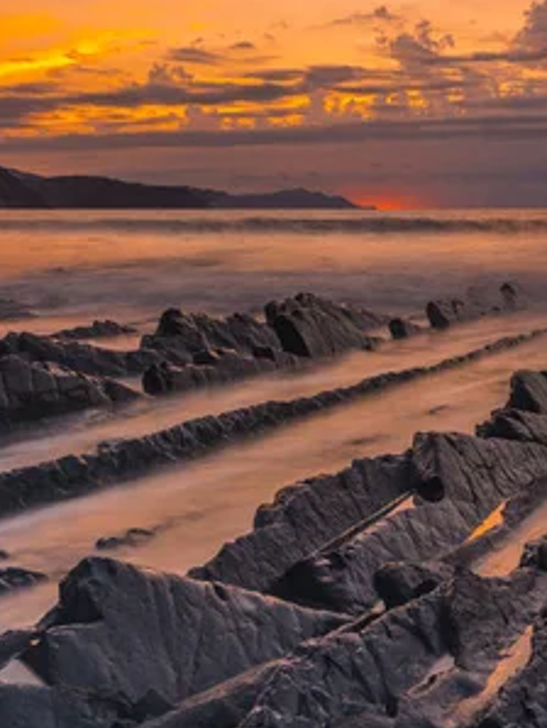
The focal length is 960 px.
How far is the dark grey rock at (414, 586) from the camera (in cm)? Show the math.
Edge pixels: (377, 597), (441, 567)
Real size ≈ 36.6 cm
Size in pixels = √((441 − 377)² + (597 − 567)²) = 71 px
Depth = focal length × real size / size in pixels = 960 × 36.6 / 71 = 494.9 cm
